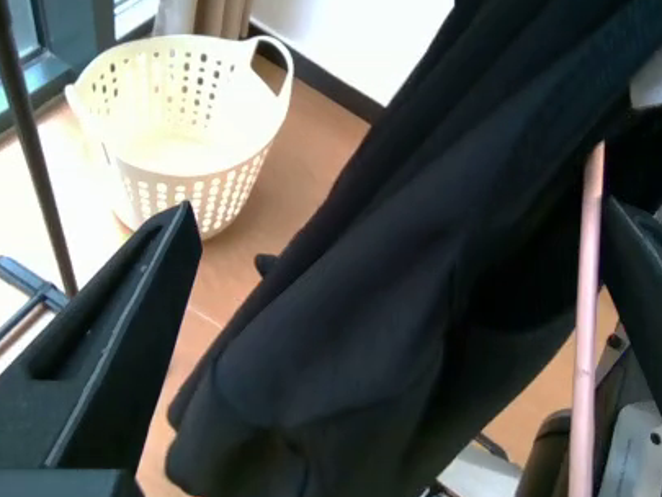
Out of the point at (381, 44) and the point at (111, 187), the one further from the camera is the point at (381, 44).
As the crow flies, the point at (381, 44) to the point at (268, 190) is 1.7 feet.
Of the point at (332, 59) and the point at (33, 214), the one sitting further away is the point at (332, 59).
The distance separating the point at (93, 180) and the point at (360, 98) is roughly 2.6 feet.
Of the point at (360, 98) and the point at (93, 180), the more distant from the viewpoint is the point at (360, 98).
From the lens, the point at (268, 190) is about 4.7 feet away.
